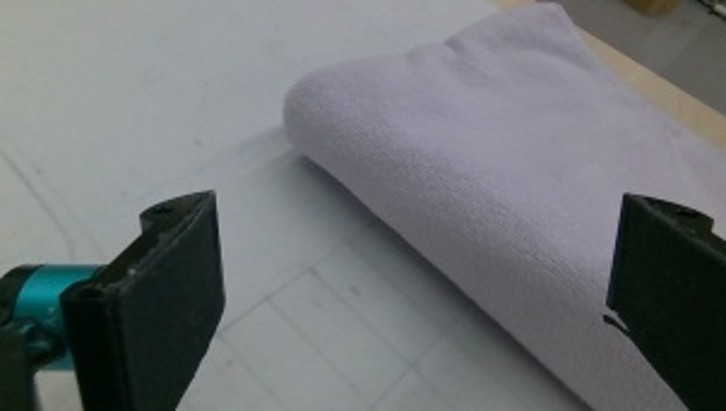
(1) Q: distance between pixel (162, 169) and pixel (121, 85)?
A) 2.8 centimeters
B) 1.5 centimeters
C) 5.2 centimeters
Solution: C
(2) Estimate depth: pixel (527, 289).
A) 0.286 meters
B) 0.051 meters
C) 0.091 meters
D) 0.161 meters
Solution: D
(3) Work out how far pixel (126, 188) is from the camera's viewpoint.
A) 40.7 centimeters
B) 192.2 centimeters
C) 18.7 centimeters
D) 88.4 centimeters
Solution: C
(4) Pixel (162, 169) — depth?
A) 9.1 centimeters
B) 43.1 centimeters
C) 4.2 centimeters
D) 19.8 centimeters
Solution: D
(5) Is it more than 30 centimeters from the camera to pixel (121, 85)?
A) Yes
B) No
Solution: B
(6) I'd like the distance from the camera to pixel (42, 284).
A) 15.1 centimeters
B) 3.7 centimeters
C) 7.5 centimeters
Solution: C
